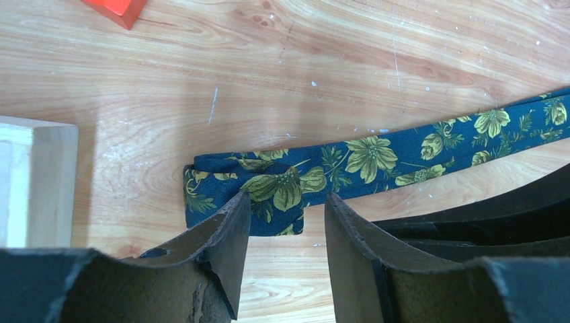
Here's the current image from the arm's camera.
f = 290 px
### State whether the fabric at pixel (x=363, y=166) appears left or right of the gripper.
right

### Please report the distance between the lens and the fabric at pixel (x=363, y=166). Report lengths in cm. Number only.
21.1

